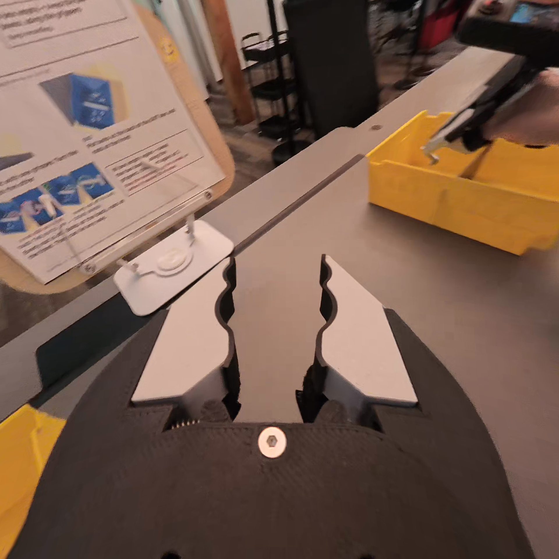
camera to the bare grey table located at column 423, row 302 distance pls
34.8 cm

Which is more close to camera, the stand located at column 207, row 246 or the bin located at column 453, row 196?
the bin

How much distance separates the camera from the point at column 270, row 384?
31.4 cm

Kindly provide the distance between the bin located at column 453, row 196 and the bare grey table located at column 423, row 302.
17.8 cm

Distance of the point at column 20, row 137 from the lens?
25.1 cm

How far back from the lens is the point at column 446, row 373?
6.8 cm

